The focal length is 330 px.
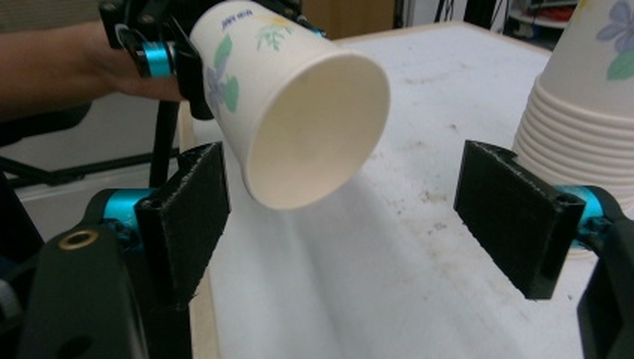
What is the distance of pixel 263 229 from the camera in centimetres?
24.5

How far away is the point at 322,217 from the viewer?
25.1cm

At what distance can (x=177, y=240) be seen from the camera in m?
0.074

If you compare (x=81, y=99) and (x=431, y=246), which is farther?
(x=81, y=99)

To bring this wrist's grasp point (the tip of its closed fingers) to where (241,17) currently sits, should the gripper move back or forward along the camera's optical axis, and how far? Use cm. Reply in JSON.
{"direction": "forward", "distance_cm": 2.4}

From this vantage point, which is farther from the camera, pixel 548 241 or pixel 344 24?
pixel 344 24

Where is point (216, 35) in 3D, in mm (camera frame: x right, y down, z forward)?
(-43, -61, 137)

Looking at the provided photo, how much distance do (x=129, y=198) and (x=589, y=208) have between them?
0.113m

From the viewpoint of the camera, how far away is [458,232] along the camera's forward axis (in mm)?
230

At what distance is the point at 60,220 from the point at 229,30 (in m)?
1.402

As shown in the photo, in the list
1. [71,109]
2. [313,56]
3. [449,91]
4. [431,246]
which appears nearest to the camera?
[313,56]

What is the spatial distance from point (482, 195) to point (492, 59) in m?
0.473

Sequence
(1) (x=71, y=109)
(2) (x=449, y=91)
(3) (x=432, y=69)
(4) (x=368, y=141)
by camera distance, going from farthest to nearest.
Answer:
(3) (x=432, y=69), (2) (x=449, y=91), (1) (x=71, y=109), (4) (x=368, y=141)

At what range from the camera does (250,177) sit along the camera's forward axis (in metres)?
0.110

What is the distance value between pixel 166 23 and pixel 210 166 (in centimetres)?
10.4

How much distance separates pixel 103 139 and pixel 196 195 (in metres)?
1.845

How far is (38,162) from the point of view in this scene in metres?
1.471

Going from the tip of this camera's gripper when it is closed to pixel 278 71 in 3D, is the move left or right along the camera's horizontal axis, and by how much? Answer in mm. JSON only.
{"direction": "left", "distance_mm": 22}

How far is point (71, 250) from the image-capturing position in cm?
6.3

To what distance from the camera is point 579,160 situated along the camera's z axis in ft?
0.555

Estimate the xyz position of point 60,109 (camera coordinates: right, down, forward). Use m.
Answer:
(-0.254, -0.068, 0.319)

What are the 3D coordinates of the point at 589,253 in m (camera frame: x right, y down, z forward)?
(0.174, 0.048, 0.206)

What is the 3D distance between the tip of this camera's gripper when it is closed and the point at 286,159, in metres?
0.032

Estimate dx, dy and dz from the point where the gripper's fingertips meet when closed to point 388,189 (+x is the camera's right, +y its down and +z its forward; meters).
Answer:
(0.051, 0.002, 0.159)

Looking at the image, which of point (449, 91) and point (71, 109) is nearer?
point (71, 109)

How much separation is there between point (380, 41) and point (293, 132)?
1.663 ft

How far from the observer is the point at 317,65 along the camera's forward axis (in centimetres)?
11.0
